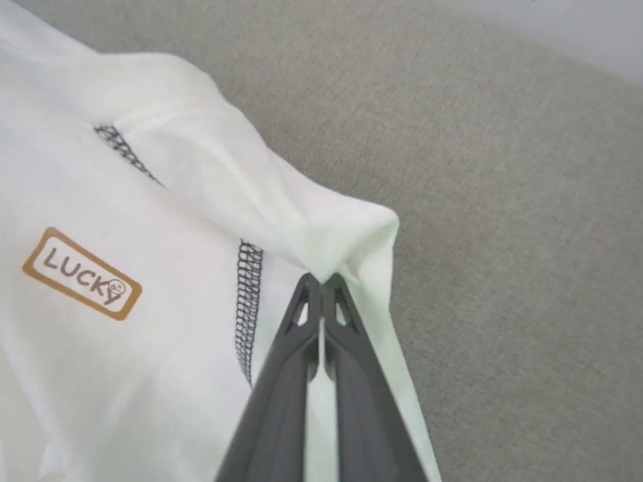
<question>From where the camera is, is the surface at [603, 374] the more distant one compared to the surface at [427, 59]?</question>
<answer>No.</answer>
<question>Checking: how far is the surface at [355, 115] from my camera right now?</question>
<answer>231 mm.</answer>
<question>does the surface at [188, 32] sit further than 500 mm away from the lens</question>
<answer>No.</answer>
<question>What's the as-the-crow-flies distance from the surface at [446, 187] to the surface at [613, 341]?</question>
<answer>134 mm.</answer>
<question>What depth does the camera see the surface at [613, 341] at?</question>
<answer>189 mm.</answer>
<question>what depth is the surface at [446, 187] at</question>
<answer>215 mm.</answer>
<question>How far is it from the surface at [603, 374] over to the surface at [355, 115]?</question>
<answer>221 mm.</answer>
